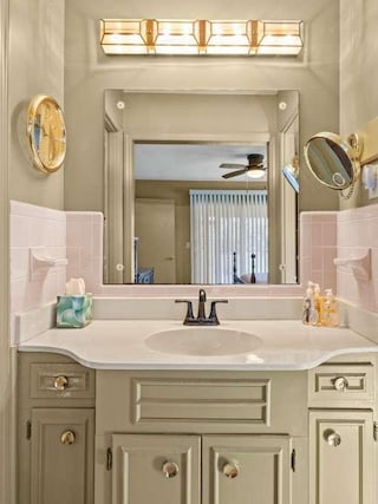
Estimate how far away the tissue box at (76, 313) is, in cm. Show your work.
Opposite edges: (55, 310), (92, 310)
True size ≈ 15.7 cm
Size in pixels = 92 - 55 = 37 px
Focal length ≈ 400 px
Distance from the camera = focal length * true size / size in pixels = 400 * 15.7 / 37 = 169.7 cm
